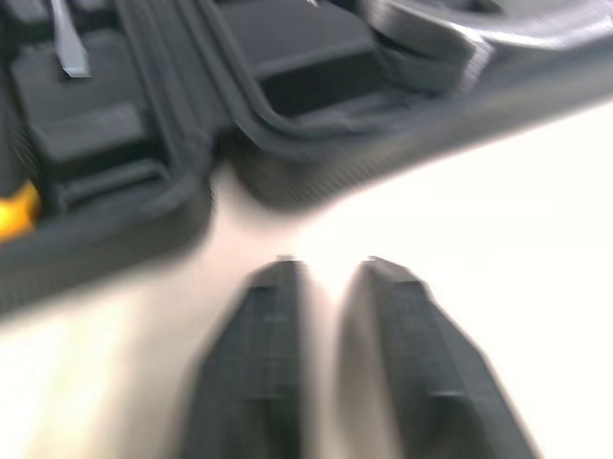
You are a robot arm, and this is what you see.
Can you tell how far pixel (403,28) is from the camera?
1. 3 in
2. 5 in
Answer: 2. 5 in
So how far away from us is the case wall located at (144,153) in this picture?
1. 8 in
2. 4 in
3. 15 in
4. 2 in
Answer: 2. 4 in
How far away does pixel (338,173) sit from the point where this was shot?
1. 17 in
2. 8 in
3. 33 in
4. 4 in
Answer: 4. 4 in
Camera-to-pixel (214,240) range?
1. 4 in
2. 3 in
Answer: 1. 4 in
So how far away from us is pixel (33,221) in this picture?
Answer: 4 in.
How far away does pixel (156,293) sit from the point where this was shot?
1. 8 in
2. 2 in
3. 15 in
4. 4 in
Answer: 4. 4 in
